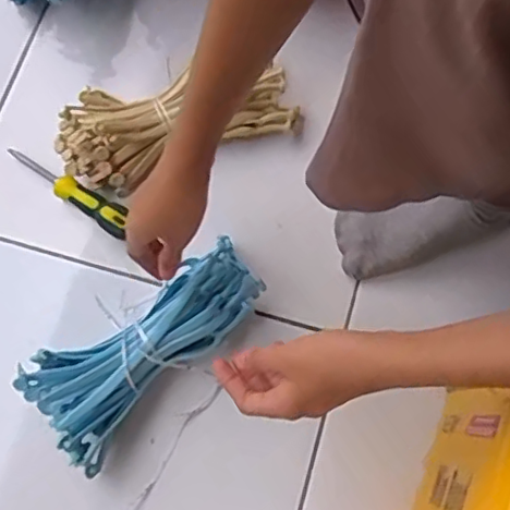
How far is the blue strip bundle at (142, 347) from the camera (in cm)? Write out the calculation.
Edges: (49, 424), (252, 272)
Actual span across the line of sight ≈ 22.3 cm
Apparent span = √((252 - 49)² + (424 - 272)²) = 254 px
Focal length ≈ 650 px
Depth = focal length × actual span / apparent span = 650 × 22.3 / 254 = 57.1 cm
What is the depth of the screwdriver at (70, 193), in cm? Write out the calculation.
Edges: (7, 148), (125, 233)
Actual span across the line of sight ≈ 14.3 cm
Apparent span = √((125 - 7)² + (233 - 148)²) = 145 px
Depth = focal length × actual span / apparent span = 650 × 14.3 / 145 = 64.1 cm
